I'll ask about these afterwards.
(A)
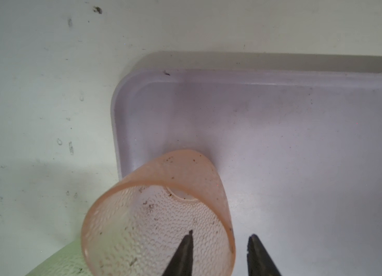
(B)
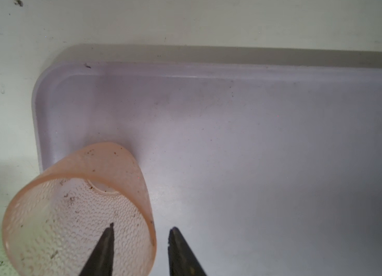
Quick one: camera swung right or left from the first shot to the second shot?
right

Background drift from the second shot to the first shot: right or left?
right

